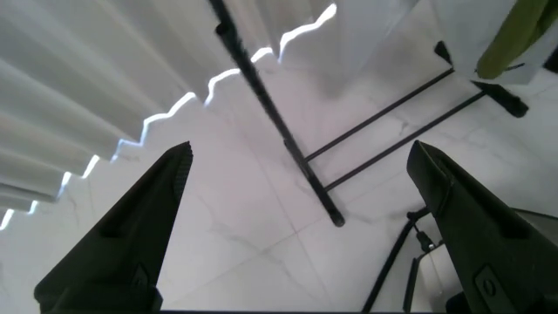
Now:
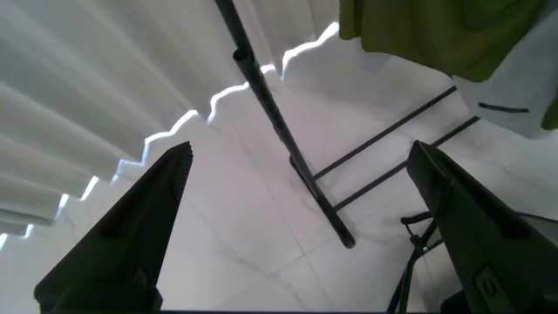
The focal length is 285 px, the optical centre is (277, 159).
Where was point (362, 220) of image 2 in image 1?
[352, 200]
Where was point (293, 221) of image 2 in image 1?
[286, 201]
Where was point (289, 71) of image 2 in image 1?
[287, 54]
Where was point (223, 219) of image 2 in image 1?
[219, 198]
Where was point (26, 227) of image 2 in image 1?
[31, 203]
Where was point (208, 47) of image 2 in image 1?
[205, 28]
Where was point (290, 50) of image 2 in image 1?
[288, 32]
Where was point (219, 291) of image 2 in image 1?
[213, 266]
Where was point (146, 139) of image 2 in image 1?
[145, 121]
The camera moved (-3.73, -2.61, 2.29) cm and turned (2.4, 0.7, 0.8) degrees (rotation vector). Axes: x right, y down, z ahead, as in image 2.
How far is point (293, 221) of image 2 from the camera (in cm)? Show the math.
Match in image 1: (286, 201)
Lens distortion: small
With the camera's turn undone = (286, 201) rotated by (-2.4, -0.7, -0.8) degrees = (283, 213)
Parallax in x = 283 − 293 = -10 px
Pixels from centre = 283 − 277 = 6 px
Depth = (focal length × move right − pixels from centre × move ahead) ÷ parallax = (285 × (-3.73) − 6 × 2.29) ÷ (-10) = (-1063.05 − 13.74) ÷ (-10) = -1076.79 ÷ (-10) = 107.7 cm
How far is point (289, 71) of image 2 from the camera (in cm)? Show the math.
Match in image 1: (287, 54)
Lens distortion: small
With the camera's turn undone = (287, 54) rotated by (-2.4, -0.7, -0.8) degrees = (282, 67)
Parallax in x = 282 − 289 = -7 px, too small to triangulate
Depth ≈ 136.4 cm
